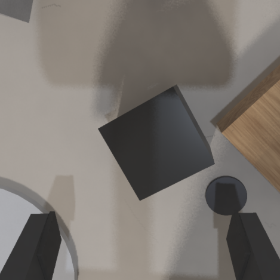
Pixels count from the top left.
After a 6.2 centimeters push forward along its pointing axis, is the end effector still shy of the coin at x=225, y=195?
no
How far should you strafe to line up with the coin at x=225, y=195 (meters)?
0.040 meters right
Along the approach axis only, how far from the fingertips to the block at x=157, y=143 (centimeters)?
1.6 centimeters
